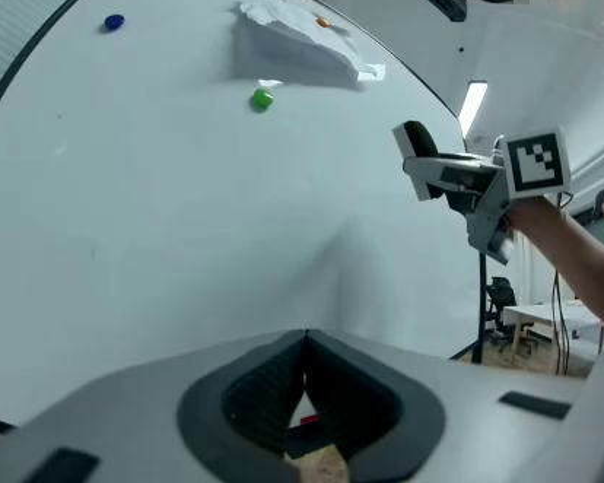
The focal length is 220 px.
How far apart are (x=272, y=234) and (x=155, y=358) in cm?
18.3

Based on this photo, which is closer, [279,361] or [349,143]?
[279,361]

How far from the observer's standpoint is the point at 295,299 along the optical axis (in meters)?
0.267

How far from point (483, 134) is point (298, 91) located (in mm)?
3958

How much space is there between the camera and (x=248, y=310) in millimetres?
237

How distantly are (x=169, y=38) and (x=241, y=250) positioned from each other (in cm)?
31.2

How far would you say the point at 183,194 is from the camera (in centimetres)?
21.2

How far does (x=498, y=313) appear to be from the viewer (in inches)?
80.98

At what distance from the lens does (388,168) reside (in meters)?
0.393

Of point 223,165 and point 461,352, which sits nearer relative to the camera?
point 223,165

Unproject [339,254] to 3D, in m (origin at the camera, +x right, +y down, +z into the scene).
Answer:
(0.053, 0.019, 0.308)

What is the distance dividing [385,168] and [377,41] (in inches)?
17.62

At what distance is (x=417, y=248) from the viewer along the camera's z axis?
0.416 m

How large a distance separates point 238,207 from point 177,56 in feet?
0.750

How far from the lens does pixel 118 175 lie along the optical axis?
17.9 centimetres

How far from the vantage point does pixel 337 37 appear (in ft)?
1.235

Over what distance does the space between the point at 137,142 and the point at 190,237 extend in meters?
0.120

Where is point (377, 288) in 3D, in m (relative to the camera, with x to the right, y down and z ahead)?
(0.120, 0.076, 0.342)

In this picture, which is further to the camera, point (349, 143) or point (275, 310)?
point (349, 143)

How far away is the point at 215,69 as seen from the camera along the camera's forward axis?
0.237m

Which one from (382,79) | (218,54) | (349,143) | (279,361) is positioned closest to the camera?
(279,361)

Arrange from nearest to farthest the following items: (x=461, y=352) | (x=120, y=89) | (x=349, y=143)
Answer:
1. (x=120, y=89)
2. (x=349, y=143)
3. (x=461, y=352)

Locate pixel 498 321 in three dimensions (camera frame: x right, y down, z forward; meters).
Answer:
(2.325, 1.003, 2.049)
